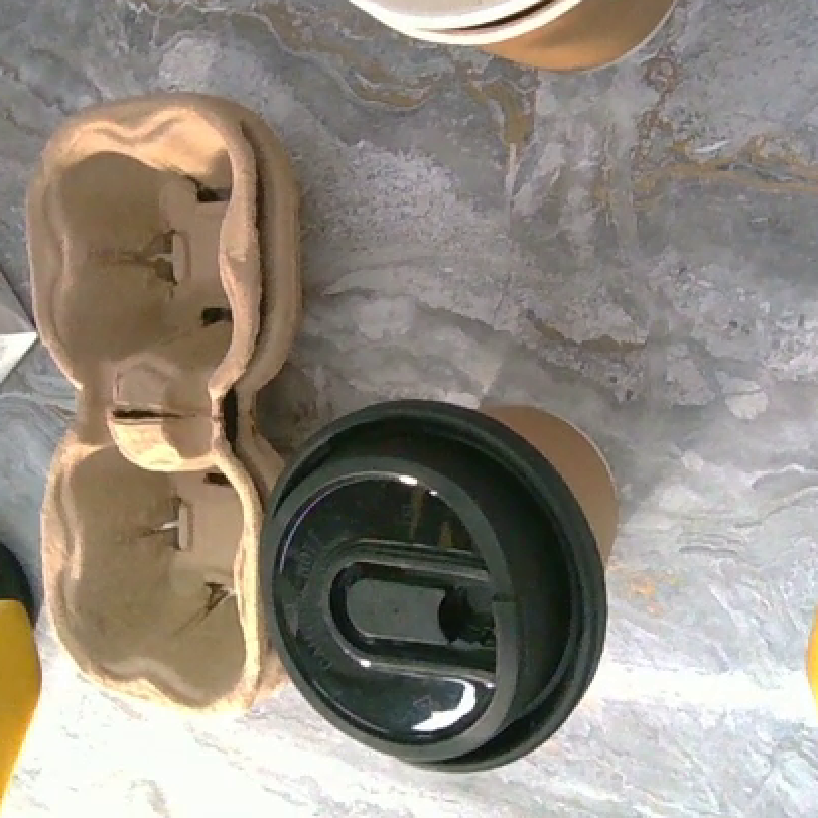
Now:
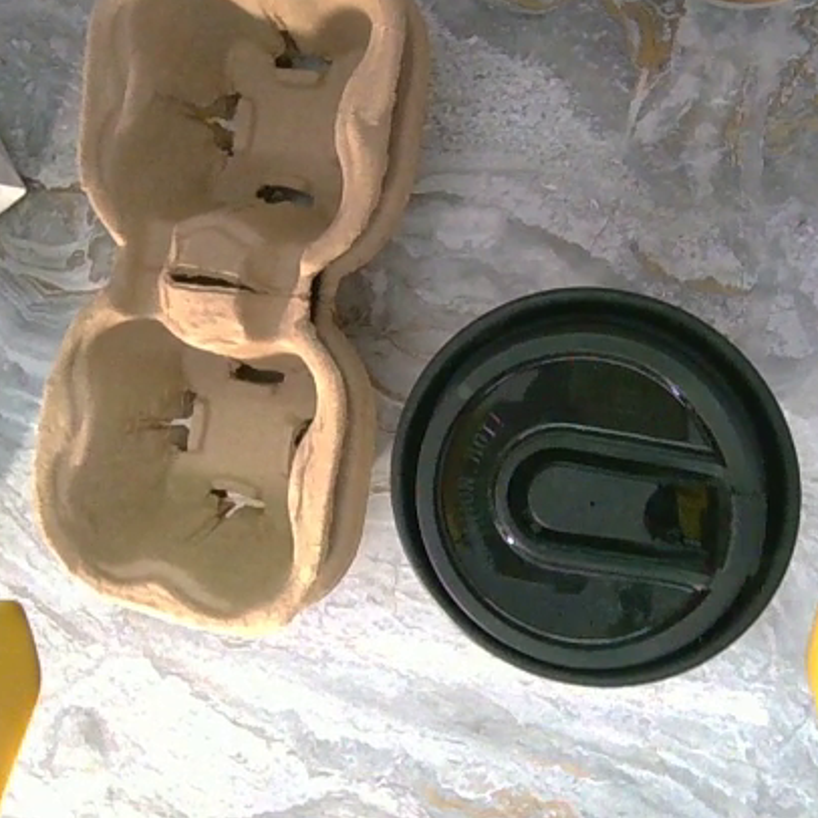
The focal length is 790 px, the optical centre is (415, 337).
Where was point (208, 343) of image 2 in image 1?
[154, 465]
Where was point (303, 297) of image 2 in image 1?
[215, 418]
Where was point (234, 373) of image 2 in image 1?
[206, 478]
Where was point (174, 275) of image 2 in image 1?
[114, 411]
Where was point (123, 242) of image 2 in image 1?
[80, 386]
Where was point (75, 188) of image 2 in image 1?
hidden
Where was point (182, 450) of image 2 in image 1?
[177, 549]
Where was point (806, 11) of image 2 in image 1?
[652, 61]
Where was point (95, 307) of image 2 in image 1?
[67, 443]
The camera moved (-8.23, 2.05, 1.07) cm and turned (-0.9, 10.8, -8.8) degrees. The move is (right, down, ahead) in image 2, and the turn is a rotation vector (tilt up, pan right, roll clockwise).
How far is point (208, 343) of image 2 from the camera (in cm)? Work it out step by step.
Same point in image 1: (154, 465)
Lens distortion: small
Corrected for the turn = (154, 465) rotated by (0.9, -10.8, 8.8) degrees = (-41, 406)
Disparity in x = -41 - 208 = -249 px
Pixels from centre = -41 - 415 = -456 px
Depth = (focal length * move right - pixels from centre * move ahead) / disparity = (790 * (-8.23) - (-456) * 1.07) / (-249) = (-6501.7 - (-487.92)) / (-249) = -6013.78 / (-249) = 24.2 cm
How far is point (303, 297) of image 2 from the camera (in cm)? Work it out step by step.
Same point in image 1: (215, 418)
Lens distortion: small
Corrected for the turn = (215, 418) rotated by (0.9, -10.8, 8.8) degrees = (37, 365)
Disparity in x = 37 - 303 = -266 px
Pixels from centre = 37 - 415 = -378 px
Depth = (focal length * move right - pixels from centre * move ahead) / disparity = (790 * (-8.23) - (-378) * 1.07) / (-266) = (-6501.7 - (-404.46)) / (-266) = -6097.24 / (-266) = 22.9 cm
